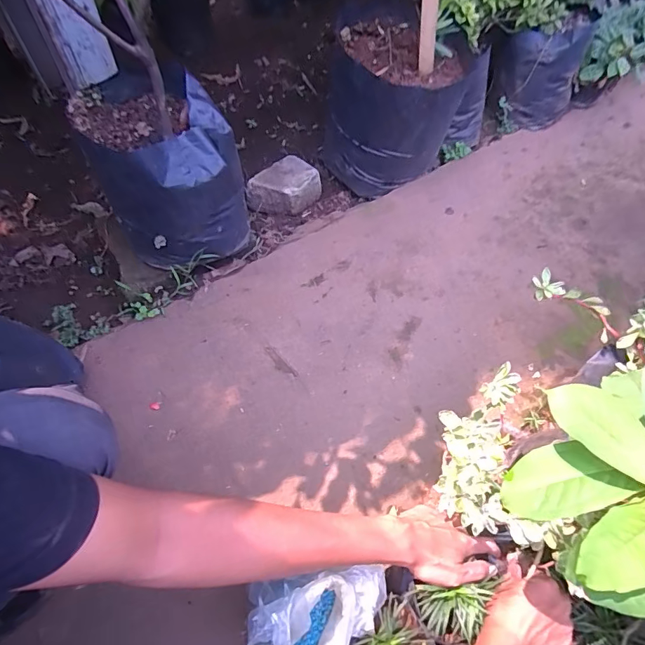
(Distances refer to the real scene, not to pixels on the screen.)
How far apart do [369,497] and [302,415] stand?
0.162 m

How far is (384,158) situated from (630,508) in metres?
0.733

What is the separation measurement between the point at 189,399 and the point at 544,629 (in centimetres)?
54.9

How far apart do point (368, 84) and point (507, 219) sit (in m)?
0.373

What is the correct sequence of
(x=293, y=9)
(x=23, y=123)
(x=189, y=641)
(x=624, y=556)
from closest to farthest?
(x=624, y=556), (x=189, y=641), (x=23, y=123), (x=293, y=9)

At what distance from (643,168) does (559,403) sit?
961 mm

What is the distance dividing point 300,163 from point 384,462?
2.073 feet

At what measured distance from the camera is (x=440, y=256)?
82.9 cm

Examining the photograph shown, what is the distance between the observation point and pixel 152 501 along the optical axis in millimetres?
319

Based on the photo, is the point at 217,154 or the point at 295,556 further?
the point at 217,154

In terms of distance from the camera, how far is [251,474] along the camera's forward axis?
2.006ft

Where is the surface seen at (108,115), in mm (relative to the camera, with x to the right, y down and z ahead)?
(-322, -307, 674)

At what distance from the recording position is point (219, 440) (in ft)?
2.075

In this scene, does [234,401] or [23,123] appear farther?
[23,123]

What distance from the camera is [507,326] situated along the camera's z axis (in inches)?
30.06

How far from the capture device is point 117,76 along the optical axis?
2.178ft

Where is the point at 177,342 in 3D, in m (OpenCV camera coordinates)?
(-0.244, 0.036, 0.716)

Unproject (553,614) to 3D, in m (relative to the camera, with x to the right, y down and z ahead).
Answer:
(0.244, 0.309, 0.414)

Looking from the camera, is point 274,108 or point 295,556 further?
point 274,108

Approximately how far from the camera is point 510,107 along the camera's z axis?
3.282 feet

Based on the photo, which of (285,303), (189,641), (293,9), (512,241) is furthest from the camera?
(293,9)

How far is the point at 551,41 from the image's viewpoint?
911 millimetres

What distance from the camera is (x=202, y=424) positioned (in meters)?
0.645
